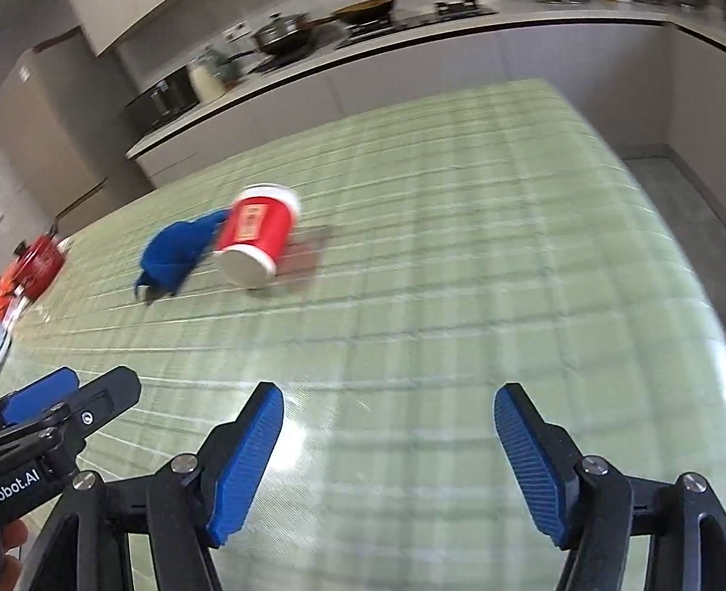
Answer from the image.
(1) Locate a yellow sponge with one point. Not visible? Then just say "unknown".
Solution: unknown
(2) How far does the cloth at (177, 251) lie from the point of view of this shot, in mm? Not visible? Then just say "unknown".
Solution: About 390 mm.
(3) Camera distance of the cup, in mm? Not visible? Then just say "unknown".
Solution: About 299 mm.
